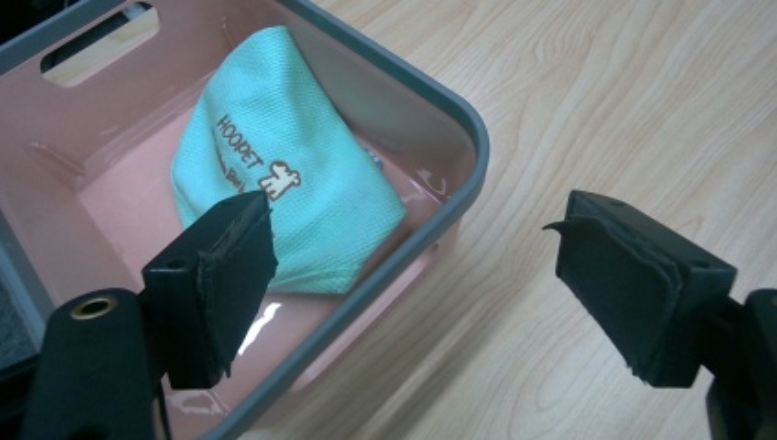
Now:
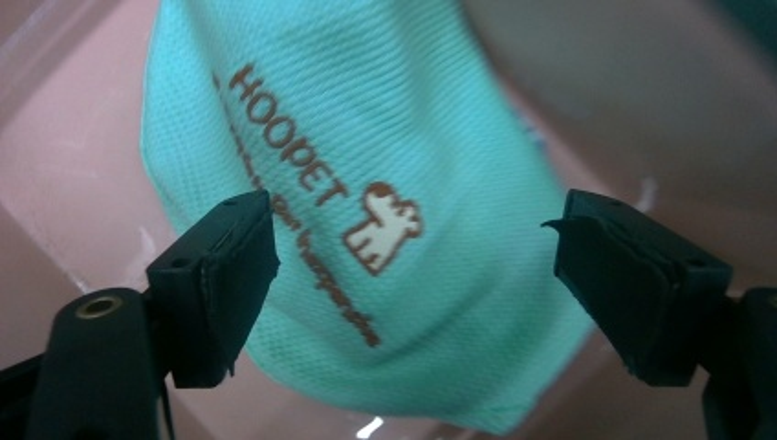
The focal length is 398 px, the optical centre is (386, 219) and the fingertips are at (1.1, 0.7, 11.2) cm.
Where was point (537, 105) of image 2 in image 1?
[378, 146]
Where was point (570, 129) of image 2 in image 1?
[394, 153]
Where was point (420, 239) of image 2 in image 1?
[299, 187]
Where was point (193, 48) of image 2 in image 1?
[204, 120]
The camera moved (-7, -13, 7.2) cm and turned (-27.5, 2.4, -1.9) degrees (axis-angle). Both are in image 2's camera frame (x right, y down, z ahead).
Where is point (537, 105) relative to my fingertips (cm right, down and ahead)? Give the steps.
Same point in image 1: (378, 146)
Lens distortion: small
With the camera's turn undone = (378, 146) rotated by (27.5, -2.4, 1.9) degrees = (364, -92)
Parallax in y = -92 - 105 = -197 px
Pixels from centre = -92 - 219 = -311 px
Depth = (focal length * move down - pixels from centre * move ahead) / parallax = (398 * (-13) - (-311) * 7.2) / (-197) = (-5174 - (-2239.2)) / (-197) = -2934.8 / (-197) = 14.9 cm
Right of the camera = (x - centre x) * depth / focal length = (537 - 386) * 14.9 / 398 = 5.7 cm
Down from the camera = (y - centre y) * depth / focal length = (105 - 219) * 14.9 / 398 = -4.3 cm
From the fingertips = (right, down, depth) - fingertips = (5.7, -4.3, 14.9) - (1.1, 0.7, 11.2) = (4.6, -5.0, 3.7) cm
Between the fingers? no
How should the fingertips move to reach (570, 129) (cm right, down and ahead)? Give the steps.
Same point in image 1: (394, 153)
Lens distortion: small
With the camera's turn undone = (394, 153) rotated by (27.5, -2.4, 1.9) degrees = (383, -80)
Parallax in y = -80 - 129 = -209 px
Pixels from centre = -80 - 219 = -299 px
Depth = (focal length * move down - pixels from centre * move ahead) / parallax = (398 * (-13) - (-299) * 7.2) / (-209) = (-5174 - (-2152.8)) / (-209) = -3021.2 / (-209) = 14.5 cm
Right of the camera = (x - centre x) * depth / focal length = (570 - 386) * 14.5 / 398 = 6.7 cm
Down from the camera = (y - centre y) * depth / focal length = (129 - 219) * 14.5 / 398 = -3.3 cm
From the fingertips = (right, down, depth) - fingertips = (6.7, -3.3, 14.5) - (1.1, 0.7, 11.2) = (5.6, -4.0, 3.3) cm
Between the fingers? no
